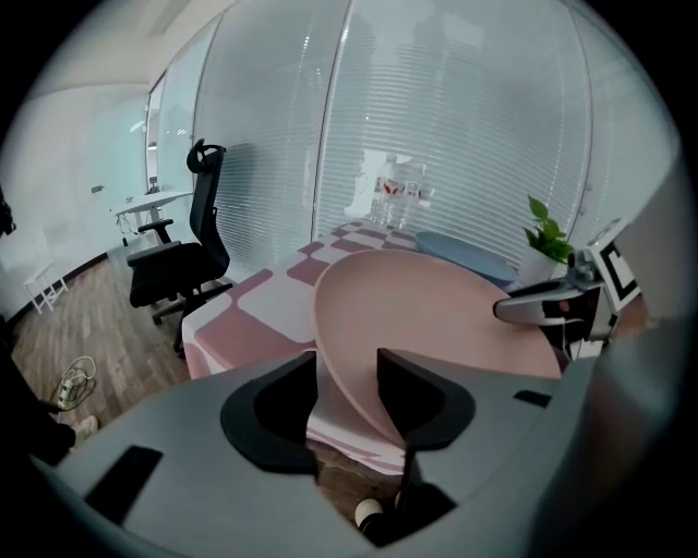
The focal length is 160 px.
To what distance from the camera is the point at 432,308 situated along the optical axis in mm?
163

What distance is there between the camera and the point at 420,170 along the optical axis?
444mm

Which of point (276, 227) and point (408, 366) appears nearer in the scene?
point (408, 366)

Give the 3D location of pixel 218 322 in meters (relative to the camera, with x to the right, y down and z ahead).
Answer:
(-0.110, 0.042, 0.117)

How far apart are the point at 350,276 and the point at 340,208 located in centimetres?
55.8

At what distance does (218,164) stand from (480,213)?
1081 mm

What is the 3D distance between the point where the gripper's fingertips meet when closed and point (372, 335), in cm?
2.3

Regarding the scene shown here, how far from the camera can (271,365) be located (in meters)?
0.070

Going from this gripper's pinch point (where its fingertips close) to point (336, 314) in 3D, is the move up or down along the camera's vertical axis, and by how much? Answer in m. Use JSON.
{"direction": "up", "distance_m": 0.022}

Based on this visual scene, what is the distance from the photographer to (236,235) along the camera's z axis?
915 mm

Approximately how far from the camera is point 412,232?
1.768 ft

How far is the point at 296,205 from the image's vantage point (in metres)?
0.690

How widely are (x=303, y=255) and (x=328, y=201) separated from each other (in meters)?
0.468

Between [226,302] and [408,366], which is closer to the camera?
[408,366]

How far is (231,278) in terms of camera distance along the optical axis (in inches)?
43.54

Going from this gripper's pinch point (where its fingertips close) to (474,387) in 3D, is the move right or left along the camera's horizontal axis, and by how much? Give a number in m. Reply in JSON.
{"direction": "right", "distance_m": 0.041}

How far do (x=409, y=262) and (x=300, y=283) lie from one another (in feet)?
0.427

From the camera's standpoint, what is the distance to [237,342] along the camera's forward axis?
10.6 centimetres

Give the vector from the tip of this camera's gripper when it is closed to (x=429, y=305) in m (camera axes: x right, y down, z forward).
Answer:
(0.081, -0.019, 0.055)

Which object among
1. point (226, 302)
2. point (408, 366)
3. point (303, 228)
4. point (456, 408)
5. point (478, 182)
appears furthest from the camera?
point (303, 228)

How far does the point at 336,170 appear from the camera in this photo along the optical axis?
1.890 feet

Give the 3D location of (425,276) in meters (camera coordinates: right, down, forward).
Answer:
(0.093, 0.003, 0.183)

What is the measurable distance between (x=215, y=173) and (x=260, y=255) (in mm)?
495

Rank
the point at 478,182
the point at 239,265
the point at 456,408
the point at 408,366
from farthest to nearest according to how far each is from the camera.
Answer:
the point at 239,265, the point at 478,182, the point at 408,366, the point at 456,408

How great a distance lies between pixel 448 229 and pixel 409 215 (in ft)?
0.599

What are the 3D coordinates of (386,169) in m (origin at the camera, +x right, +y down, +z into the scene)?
(0.115, -0.305, 0.425)

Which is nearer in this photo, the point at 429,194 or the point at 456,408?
the point at 456,408
